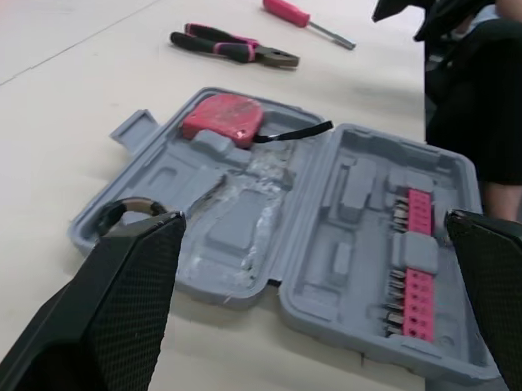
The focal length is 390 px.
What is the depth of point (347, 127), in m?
0.345
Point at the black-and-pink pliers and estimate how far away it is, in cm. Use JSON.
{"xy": [199, 38], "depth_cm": 46.3}
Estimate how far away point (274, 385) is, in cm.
19.5
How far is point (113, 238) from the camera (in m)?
0.074
